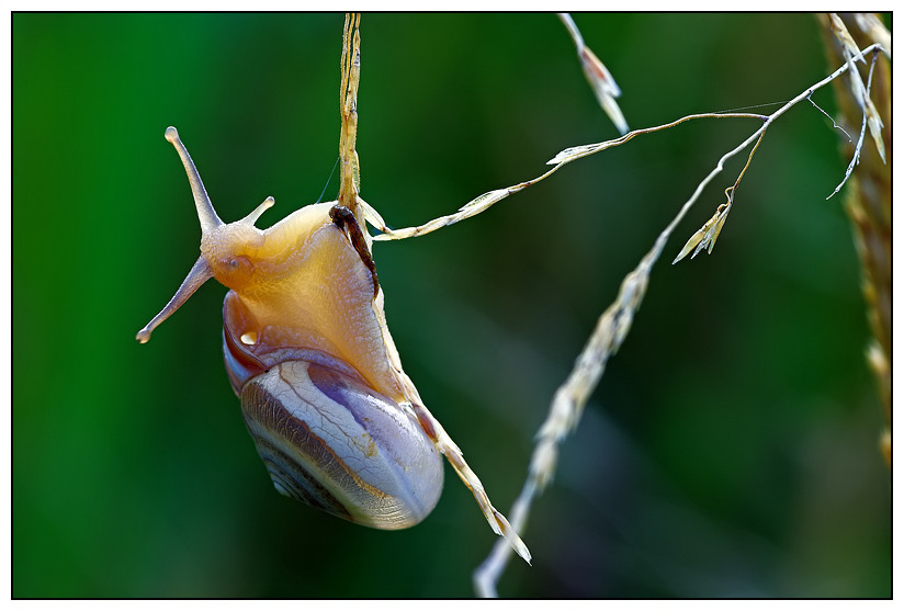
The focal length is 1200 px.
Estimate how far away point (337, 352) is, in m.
0.107
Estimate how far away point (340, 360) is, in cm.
10.6
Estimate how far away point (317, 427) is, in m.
0.100
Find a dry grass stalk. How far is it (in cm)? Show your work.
Position in the image: (606, 343)
Endpoints: (474, 580), (873, 45)
Size in the image = √((873 − 474)² + (580 − 45)²) = 667 px
Actual size ≈ 5.4 cm
Distance = focal length × actual size ÷ size in the image = 1200 × 5.4 ÷ 667 = 9.7 cm
